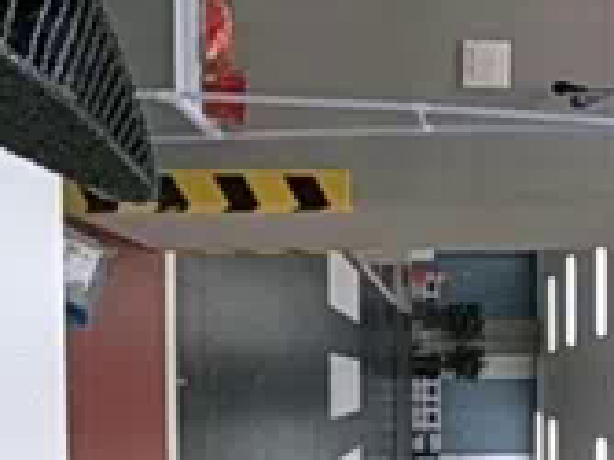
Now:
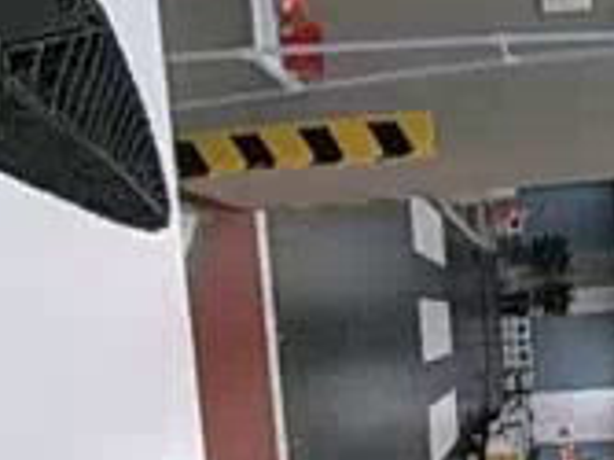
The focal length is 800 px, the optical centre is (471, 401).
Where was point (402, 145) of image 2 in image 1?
[318, 200]
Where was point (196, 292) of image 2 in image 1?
[94, 329]
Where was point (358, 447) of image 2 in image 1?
out of view
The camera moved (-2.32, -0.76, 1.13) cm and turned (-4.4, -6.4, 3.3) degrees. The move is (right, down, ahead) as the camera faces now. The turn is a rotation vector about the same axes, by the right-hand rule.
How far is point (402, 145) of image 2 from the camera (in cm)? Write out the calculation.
In image 1: (318, 200)
Lens distortion: small
Without the rotation = (318, 200) rotated by (4.4, 6.4, -3.3) degrees = (394, 144)
Shift in x = 394 - 402 = -8 px, too small to triangulate
Depth by eye ≈ 210.8 cm
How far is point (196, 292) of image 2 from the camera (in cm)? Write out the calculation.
In image 1: (94, 329)
Lens distortion: small
Without the rotation = (94, 329) rotated by (4.4, 6.4, -3.3) degrees = (190, 290)
Shift in x = 190 - 196 = -6 px, too small to triangulate
Depth by eye ≈ 249.8 cm
